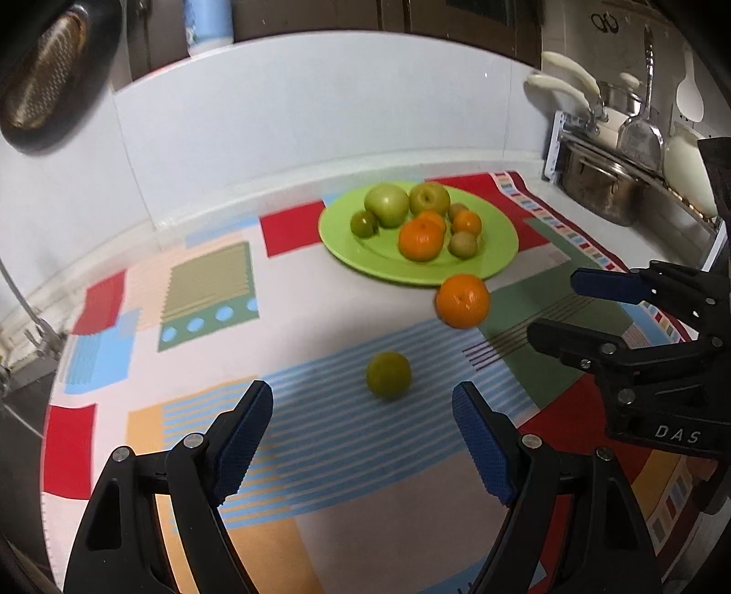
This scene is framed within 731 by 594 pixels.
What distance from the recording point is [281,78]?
235mm

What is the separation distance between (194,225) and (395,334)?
0.946ft

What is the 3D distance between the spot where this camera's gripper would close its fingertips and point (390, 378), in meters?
0.034

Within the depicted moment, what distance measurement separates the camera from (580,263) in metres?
0.262

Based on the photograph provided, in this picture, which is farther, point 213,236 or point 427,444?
point 213,236

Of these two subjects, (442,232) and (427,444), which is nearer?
(427,444)

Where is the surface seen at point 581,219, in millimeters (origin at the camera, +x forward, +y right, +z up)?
(350, 372, 155)

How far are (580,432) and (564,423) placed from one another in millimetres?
16

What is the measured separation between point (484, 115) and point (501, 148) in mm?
82

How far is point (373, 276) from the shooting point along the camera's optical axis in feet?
0.836

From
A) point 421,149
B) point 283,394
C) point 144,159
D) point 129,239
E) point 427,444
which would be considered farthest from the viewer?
point 421,149

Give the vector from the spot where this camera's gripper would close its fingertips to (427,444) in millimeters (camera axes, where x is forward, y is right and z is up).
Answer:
(18, 39, -44)

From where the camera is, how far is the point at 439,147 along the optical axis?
14.76 inches

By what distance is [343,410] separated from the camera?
0.551ft

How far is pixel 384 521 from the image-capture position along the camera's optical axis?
0.118m

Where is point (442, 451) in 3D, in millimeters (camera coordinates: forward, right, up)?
(145, 47, -83)

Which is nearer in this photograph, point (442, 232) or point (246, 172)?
point (442, 232)

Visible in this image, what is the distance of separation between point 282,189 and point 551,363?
1.139 ft

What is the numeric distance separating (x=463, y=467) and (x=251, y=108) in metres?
0.394

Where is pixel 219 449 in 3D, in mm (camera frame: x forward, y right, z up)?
(67, -42, -41)

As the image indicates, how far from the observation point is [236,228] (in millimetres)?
319

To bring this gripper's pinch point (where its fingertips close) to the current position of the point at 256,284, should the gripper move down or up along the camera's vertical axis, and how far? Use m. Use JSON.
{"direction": "up", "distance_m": 0.059}

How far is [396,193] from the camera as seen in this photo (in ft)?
0.915

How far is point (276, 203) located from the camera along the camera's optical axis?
331mm

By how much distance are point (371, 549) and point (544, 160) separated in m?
0.679

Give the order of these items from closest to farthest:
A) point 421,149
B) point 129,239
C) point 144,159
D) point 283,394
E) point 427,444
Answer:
point 427,444, point 283,394, point 144,159, point 129,239, point 421,149

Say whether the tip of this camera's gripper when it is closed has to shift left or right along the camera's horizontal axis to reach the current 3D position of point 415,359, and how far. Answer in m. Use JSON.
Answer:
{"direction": "right", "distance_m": 0.038}
